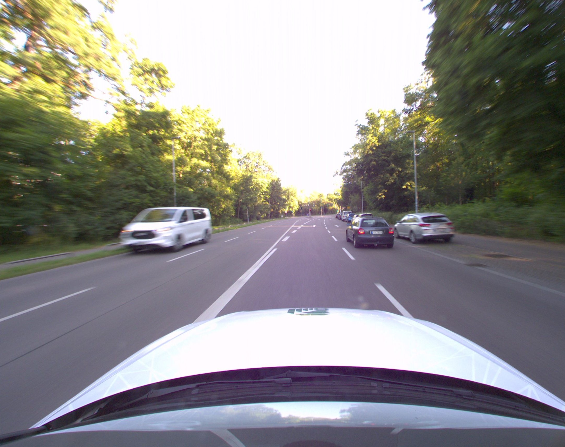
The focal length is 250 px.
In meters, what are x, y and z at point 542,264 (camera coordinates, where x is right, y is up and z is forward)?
(7.00, -1.10, 6.22)

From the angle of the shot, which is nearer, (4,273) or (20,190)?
(4,273)

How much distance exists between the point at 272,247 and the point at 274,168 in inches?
2396

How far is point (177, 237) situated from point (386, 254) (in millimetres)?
8677

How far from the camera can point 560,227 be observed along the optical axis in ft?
29.1

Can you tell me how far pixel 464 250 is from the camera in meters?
9.03

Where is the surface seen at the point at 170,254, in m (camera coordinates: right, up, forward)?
(-4.25, -1.15, 10.25)

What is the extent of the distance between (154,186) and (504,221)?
2396cm

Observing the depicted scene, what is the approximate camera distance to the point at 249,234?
19.4m

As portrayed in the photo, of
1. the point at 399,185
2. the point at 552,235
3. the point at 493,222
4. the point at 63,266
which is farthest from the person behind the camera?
the point at 399,185

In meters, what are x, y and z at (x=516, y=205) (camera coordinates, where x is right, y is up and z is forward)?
(13.45, 1.01, 13.29)

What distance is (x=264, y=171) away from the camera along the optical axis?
70.6 meters

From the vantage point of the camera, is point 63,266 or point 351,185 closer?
point 63,266

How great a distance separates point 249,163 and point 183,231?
6041 cm

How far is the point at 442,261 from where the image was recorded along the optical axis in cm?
750

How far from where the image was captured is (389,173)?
31.0 m

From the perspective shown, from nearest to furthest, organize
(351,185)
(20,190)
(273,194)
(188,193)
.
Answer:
(20,190)
(188,193)
(351,185)
(273,194)

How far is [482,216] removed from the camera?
14232mm

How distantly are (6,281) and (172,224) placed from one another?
529cm

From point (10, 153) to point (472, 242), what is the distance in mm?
19608

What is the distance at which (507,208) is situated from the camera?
12511 mm

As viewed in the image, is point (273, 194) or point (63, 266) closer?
point (63, 266)

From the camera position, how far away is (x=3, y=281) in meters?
6.80
